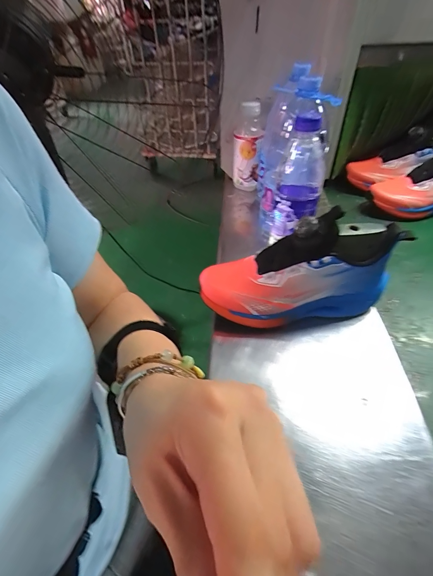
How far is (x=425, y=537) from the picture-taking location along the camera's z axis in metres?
0.25

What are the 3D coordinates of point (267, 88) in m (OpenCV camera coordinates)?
(0.110, -0.427, 0.627)

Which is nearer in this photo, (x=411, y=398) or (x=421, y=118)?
(x=411, y=398)

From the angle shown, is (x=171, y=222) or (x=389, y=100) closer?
(x=389, y=100)

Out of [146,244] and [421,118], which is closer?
[421,118]

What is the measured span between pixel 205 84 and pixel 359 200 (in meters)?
1.53

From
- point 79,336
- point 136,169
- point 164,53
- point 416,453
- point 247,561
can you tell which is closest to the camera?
point 247,561

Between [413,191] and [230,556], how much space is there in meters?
0.74

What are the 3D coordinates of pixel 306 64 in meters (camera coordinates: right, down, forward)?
(0.152, -0.376, 0.493)

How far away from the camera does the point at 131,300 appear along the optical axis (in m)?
0.32

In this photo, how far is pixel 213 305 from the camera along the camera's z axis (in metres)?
0.40

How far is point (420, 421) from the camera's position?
12.14 inches

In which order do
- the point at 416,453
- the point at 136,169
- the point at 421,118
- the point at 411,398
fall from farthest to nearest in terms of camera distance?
1. the point at 136,169
2. the point at 421,118
3. the point at 411,398
4. the point at 416,453

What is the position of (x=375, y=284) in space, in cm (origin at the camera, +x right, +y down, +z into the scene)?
(21.5, -0.4, 39.6)

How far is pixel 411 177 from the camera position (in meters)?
0.63

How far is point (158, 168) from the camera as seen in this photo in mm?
2323

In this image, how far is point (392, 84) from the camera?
614mm

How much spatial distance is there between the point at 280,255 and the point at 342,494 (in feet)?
0.87

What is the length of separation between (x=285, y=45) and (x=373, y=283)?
1.297 ft

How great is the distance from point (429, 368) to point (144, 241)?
74.79 inches

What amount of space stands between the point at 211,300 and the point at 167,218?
1.78m

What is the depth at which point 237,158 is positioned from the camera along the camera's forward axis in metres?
0.66

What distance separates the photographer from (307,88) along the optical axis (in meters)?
0.43
